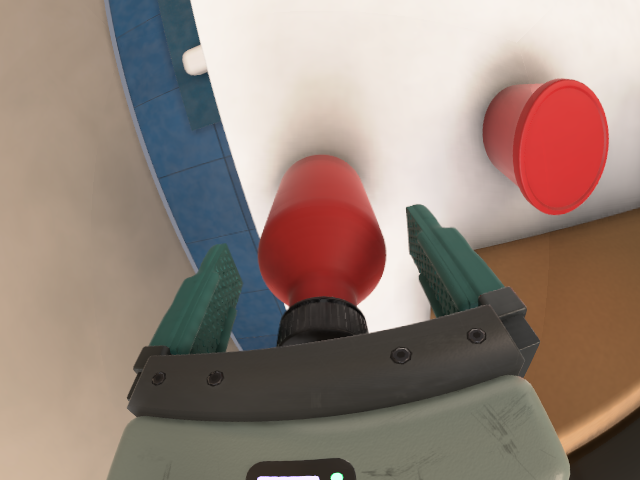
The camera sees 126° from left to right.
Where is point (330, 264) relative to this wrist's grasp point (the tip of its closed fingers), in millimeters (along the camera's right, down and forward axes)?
(5, 7, -19)

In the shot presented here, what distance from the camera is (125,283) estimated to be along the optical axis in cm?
76.7

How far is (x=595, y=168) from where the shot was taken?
16.9 centimetres

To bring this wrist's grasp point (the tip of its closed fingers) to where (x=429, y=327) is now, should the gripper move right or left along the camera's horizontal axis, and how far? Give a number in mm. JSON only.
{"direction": "right", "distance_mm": 26}

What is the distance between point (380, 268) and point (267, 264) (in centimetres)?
6.2

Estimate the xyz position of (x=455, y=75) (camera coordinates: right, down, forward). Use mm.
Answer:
(118, -143, 207)

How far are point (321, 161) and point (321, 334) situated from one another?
152 mm

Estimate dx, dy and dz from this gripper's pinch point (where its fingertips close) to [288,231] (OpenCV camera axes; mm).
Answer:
(-15, -8, -8)

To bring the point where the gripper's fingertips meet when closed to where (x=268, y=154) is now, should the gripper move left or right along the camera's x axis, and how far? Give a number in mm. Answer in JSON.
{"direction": "left", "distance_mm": 45}

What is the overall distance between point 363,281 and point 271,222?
0.189ft

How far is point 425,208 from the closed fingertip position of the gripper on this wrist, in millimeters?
58

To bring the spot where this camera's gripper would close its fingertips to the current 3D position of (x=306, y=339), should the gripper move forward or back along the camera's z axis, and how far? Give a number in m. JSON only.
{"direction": "back", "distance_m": 0.052}

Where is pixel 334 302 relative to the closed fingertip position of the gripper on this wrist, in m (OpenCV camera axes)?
(0.006, 0.021, -0.040)

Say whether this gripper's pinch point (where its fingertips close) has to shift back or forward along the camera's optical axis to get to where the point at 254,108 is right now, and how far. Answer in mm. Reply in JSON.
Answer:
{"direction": "forward", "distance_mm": 71}

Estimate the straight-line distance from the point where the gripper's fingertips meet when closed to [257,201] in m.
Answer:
0.134

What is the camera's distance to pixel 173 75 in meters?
0.812

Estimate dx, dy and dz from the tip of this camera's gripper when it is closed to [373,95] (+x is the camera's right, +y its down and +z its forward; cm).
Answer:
(4.5, -12.4, 6.6)

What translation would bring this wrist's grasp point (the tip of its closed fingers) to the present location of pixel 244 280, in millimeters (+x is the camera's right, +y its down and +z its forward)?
(-331, 174, 1089)

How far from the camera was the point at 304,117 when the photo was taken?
0.229m

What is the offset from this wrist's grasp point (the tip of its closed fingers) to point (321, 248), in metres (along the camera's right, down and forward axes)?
(0.001, 0.000, -0.016)
